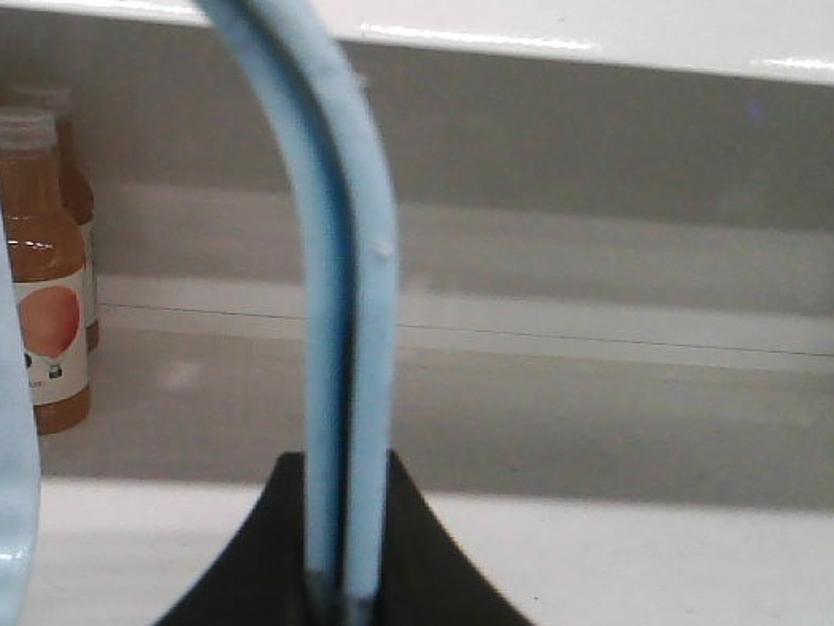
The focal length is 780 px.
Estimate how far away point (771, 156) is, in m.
0.610
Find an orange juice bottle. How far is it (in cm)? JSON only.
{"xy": [45, 237], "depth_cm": 46.0}
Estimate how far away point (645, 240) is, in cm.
63.1
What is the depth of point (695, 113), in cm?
59.3
